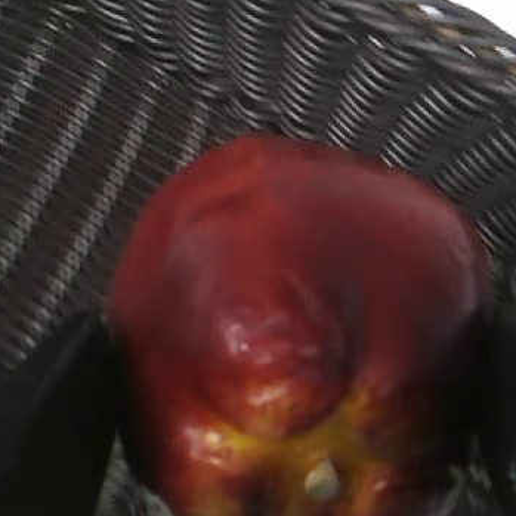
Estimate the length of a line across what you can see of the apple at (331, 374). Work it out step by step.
True span ≈ 4.8 cm
Edge pixels: (119, 339), (448, 394)
Apparent span = √((448 − 119)² + (394 − 339)²) = 334 px
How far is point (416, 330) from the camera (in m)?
0.099
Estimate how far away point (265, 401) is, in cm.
8.9
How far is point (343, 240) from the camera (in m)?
0.100
